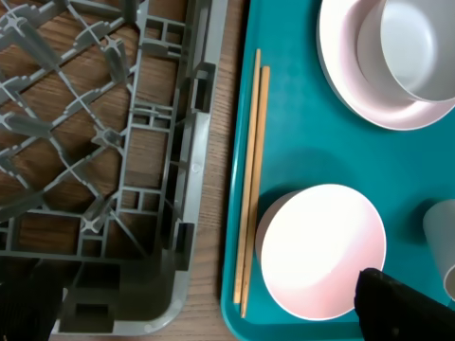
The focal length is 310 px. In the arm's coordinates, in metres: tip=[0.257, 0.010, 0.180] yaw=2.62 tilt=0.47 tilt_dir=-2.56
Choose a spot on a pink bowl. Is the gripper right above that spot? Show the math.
Pink bowl: pixel (323, 251)
Spot straight below the gripper: (170, 215)
Offset right in the picture ≈ 0.158 m
Offset up in the picture ≈ -0.052 m
Picture right, in the arm's axes = (cos(yaw), sin(yaw)) = (cos(2.62), sin(2.62)) = (-0.867, 0.498)
Picture up, in the arm's axes = (-sin(yaw), cos(yaw)) = (-0.498, -0.867)
Move = offset right × picture right + offset up × picture up = 0.158 × (-0.867, 0.498) + (-0.052) × (-0.498, -0.867) = (-0.111, 0.124) m
Goal = tip + move = (0.257, 0.010) + (-0.111, 0.124) = (0.146, 0.134) m
Length of the move = √((-0.111)² + 0.124²) = 0.166 m
Lined up (within 0.02 m)? 0.166 ≥ 0.02, so no
